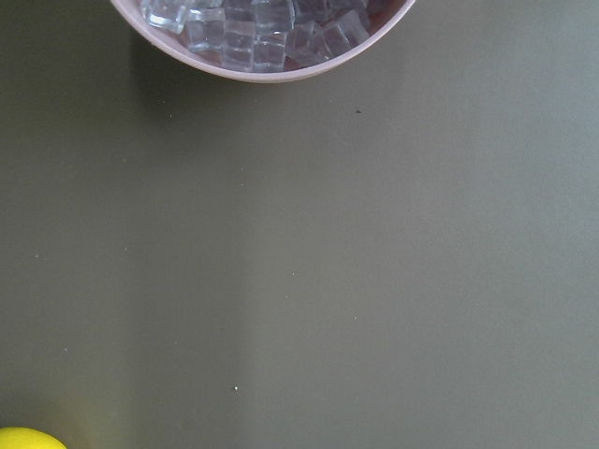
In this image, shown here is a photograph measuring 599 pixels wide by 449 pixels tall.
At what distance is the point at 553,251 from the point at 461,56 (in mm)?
166

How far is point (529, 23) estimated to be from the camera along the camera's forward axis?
321 mm

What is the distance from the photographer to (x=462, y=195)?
333mm

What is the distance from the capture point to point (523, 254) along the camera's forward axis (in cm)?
33.7

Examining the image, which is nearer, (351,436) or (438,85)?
(438,85)

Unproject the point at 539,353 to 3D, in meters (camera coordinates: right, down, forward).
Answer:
(0.190, 0.104, 0.344)

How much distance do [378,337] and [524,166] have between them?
17.4 centimetres

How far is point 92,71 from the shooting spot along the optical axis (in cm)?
32.6

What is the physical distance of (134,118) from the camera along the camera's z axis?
32.9 centimetres

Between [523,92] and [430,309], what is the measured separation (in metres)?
0.180

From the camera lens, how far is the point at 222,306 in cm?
34.3

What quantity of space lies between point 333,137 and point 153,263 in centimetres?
17.1

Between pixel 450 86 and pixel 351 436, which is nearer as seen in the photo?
pixel 450 86

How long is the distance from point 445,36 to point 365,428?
313 mm

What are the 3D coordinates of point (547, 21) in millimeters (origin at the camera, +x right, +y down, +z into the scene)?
(183, -150, 320)

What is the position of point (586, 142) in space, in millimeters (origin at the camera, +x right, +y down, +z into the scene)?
(217, -61, 328)

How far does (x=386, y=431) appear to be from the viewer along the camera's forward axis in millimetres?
351

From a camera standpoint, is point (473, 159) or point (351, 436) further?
point (351, 436)

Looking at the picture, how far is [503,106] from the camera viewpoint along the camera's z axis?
0.326m

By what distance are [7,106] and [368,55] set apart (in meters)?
0.277

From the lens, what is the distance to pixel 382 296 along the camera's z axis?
13.41 inches
